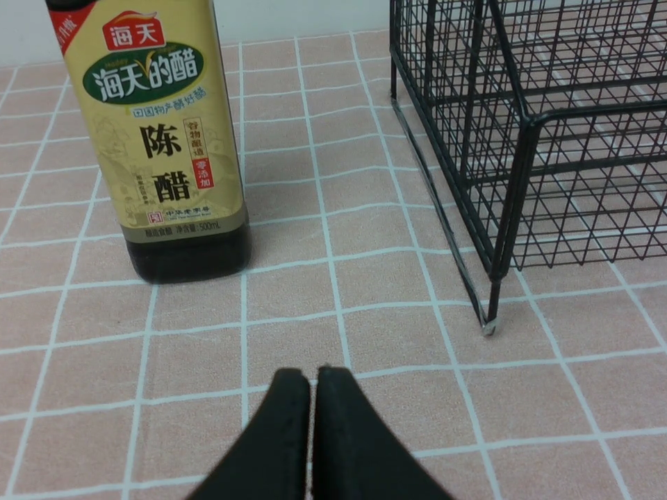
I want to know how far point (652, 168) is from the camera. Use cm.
43.6 cm.
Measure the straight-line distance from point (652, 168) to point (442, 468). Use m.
0.275 m.
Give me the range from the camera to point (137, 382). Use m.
0.314 m.
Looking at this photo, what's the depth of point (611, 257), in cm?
37.2 cm.
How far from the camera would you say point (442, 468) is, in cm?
27.6 cm.
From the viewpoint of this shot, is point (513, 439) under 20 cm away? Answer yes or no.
No.
